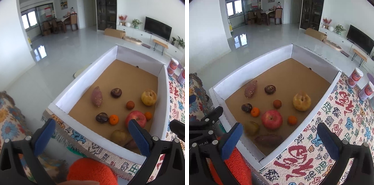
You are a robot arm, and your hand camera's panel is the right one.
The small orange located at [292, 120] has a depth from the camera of 11 inches.
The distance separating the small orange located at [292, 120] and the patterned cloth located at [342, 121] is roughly 9 inches.
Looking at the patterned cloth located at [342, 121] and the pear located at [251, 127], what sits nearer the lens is the pear.
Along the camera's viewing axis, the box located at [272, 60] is 16 inches out.
